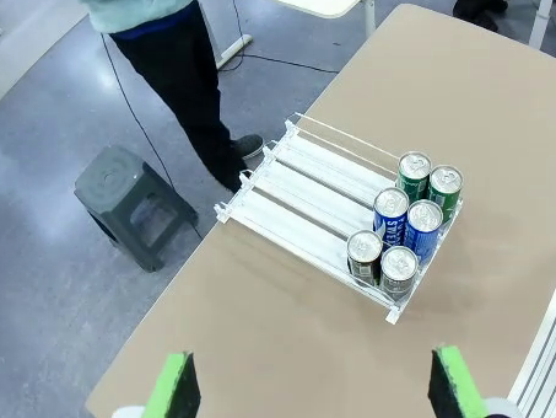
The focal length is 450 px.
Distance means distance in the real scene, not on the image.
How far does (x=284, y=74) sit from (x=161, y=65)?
3.913 feet

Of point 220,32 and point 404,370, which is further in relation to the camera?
point 220,32

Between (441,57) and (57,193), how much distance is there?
6.555 ft

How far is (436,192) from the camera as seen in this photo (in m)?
0.62

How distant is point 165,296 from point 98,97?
2.09 m

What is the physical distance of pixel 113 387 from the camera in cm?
70.7

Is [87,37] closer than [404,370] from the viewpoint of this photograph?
No

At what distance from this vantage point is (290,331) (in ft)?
2.31

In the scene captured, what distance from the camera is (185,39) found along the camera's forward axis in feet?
3.79

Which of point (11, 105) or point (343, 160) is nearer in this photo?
point (343, 160)

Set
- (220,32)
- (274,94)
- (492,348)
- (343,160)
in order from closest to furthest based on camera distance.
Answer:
1. (492,348)
2. (343,160)
3. (274,94)
4. (220,32)

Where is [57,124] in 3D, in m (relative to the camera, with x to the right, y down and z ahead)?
(-1.359, -0.515, 2.451)

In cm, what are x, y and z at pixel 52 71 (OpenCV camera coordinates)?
(-162.3, -97.3, 277.6)

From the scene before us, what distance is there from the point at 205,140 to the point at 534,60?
1.08 meters

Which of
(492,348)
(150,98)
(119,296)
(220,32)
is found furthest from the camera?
(220,32)

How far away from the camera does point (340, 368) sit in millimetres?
658

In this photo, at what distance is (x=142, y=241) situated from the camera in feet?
5.57

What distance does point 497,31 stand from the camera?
2193 millimetres

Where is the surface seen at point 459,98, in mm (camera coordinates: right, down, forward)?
(382, -236, 864)

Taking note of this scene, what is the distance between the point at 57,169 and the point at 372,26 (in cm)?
181.2

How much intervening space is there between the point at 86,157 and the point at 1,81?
4.963 feet

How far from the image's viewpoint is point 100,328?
1.74 metres

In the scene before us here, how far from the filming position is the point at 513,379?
1.928 ft
